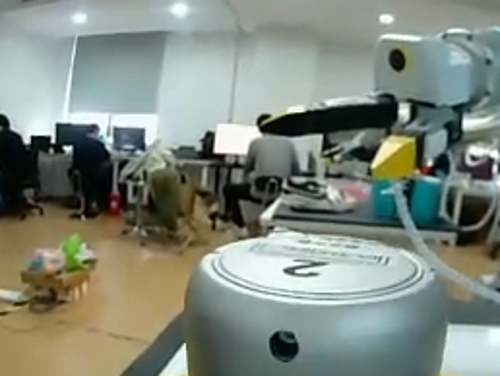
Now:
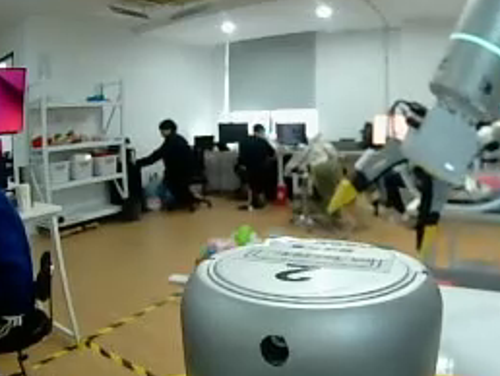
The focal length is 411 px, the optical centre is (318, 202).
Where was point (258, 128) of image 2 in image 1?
[96, 131]
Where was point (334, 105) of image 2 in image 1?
[175, 111]
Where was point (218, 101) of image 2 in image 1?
[58, 99]
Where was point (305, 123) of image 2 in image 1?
[144, 128]
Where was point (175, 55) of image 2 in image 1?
[21, 43]
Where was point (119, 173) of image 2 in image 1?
out of view
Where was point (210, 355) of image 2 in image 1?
on the gripper
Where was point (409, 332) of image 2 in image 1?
on the gripper
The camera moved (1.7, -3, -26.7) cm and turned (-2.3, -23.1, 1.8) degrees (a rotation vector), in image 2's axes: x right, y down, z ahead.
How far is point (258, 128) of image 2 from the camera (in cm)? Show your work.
Same point in image 1: (96, 131)
Lens distortion: too large to triangulate
Depth: about 536.6 cm
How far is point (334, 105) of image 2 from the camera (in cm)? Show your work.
Same point in image 1: (175, 111)
Lens distortion: too large to triangulate
Depth: about 527.4 cm
